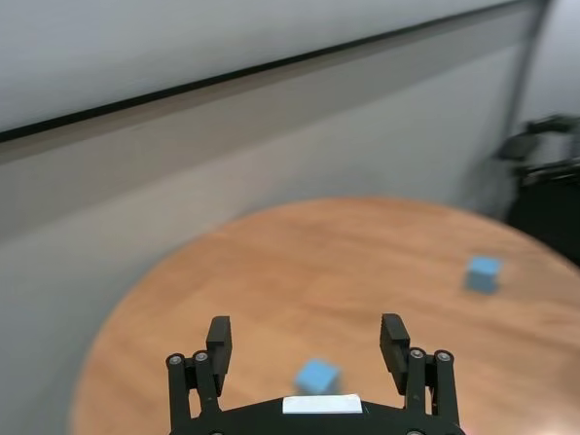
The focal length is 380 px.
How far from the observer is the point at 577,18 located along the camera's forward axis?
3.651 ft

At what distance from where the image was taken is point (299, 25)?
2.090 ft

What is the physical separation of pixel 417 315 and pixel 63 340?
497 mm

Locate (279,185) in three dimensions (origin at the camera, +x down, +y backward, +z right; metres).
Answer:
(-0.062, -0.743, -0.020)

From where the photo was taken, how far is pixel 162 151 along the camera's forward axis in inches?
22.34

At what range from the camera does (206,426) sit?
0.099 m

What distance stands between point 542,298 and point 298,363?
0.933ft

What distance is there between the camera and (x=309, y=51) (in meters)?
0.665

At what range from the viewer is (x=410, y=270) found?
503 mm

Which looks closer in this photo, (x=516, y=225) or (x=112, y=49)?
(x=112, y=49)

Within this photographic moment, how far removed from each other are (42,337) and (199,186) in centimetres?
31.6

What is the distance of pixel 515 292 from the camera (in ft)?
1.456

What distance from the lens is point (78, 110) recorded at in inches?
18.13

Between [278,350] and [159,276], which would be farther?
[159,276]

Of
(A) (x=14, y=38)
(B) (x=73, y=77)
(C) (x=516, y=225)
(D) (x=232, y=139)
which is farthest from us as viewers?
(C) (x=516, y=225)

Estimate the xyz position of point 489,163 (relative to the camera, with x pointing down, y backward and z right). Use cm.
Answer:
(-19.3, -136.1, 70.7)

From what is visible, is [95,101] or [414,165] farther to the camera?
[414,165]

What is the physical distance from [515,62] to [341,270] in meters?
1.146

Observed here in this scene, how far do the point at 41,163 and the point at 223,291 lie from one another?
281 mm

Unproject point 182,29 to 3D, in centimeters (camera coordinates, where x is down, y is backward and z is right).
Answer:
(-25.5, -51.5, -14.6)

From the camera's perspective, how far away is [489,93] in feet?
3.947

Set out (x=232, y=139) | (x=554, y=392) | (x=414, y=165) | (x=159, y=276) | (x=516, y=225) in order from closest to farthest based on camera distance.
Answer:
(x=554, y=392) < (x=159, y=276) < (x=232, y=139) < (x=414, y=165) < (x=516, y=225)

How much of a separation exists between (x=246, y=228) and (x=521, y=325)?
41.8 centimetres
